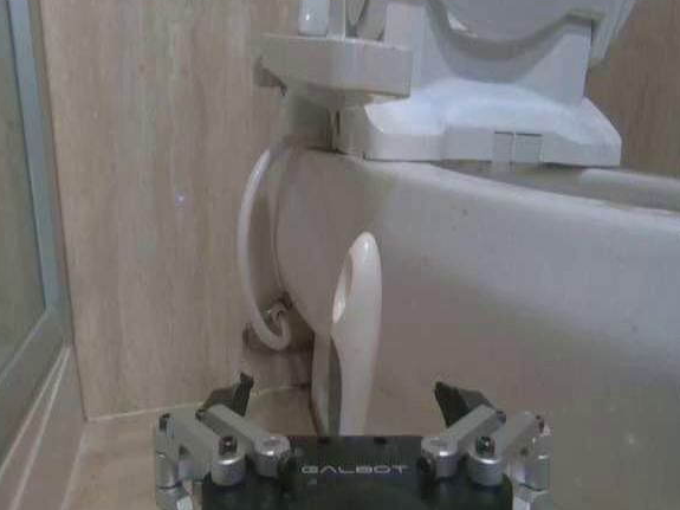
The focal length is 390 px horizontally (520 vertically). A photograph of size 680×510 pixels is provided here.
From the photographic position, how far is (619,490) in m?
0.250

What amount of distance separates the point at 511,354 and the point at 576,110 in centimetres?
37.4

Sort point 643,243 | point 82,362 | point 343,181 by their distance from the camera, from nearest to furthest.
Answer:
point 643,243
point 343,181
point 82,362

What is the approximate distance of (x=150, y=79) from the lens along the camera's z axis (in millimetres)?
567

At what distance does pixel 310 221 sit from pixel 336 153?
7.2 centimetres

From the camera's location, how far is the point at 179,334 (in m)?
0.644

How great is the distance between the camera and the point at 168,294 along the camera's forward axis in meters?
0.627

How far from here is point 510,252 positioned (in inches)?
10.43

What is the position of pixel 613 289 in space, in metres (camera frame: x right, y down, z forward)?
(0.158, 0.015, 0.225)

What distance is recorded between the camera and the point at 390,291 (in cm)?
34.7

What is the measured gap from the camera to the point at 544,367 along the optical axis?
0.256 m

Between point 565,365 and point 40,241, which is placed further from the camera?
point 40,241

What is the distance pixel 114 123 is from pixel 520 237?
21.99 inches

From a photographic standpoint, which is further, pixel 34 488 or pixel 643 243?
pixel 34 488

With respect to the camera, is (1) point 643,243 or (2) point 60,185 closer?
(1) point 643,243

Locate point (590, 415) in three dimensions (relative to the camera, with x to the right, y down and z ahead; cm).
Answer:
(15.8, 7.6, 24.4)

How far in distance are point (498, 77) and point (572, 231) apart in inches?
12.00

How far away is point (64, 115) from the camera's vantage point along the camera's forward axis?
0.531m

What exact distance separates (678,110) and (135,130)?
0.898 m

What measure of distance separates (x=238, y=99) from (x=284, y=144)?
168 millimetres

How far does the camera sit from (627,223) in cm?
22.3

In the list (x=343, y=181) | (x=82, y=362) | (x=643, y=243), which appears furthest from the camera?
(x=82, y=362)

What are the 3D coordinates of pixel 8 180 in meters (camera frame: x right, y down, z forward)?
(-0.428, -0.072, 0.483)
